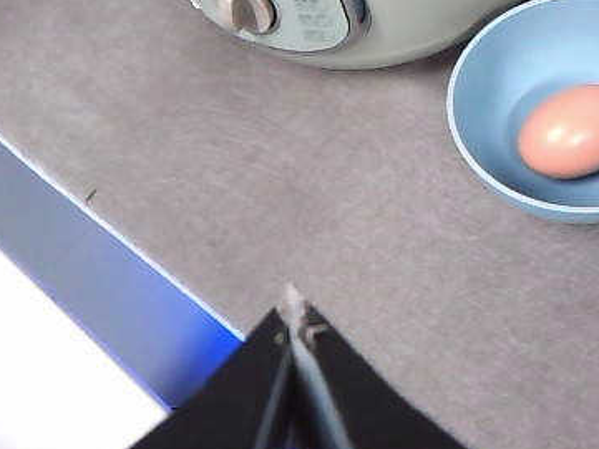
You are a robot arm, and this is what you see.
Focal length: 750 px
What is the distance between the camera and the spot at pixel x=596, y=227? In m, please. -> 0.378 m
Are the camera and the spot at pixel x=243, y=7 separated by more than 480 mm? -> No
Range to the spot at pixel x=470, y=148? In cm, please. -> 36.6 cm
